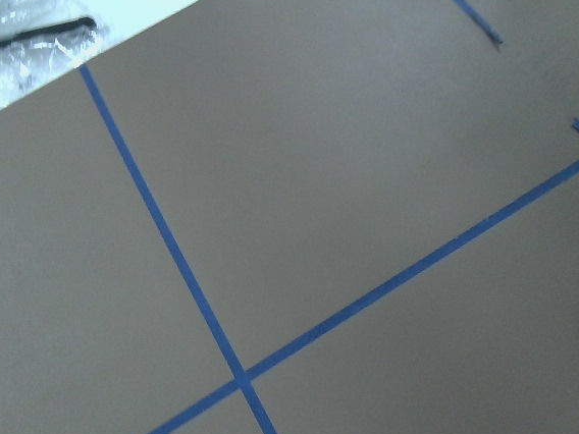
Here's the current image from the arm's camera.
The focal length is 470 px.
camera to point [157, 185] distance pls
0.519 m
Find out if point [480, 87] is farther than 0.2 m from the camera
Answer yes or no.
Yes
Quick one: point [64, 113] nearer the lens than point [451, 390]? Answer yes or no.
No
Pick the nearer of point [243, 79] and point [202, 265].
Point [202, 265]
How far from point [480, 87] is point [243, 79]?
0.269 m
